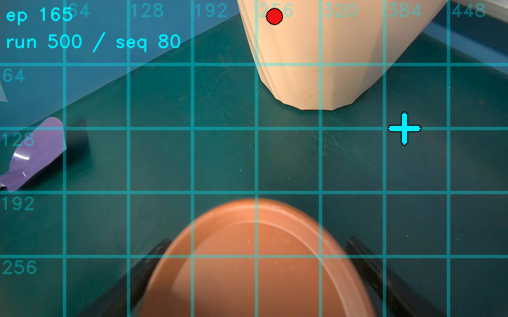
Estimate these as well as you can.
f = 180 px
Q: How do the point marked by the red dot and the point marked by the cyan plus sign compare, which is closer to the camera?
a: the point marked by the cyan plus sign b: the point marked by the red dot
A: b: the point marked by the red dot
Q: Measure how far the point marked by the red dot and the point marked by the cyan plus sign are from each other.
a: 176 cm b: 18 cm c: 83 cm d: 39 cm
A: b: 18 cm
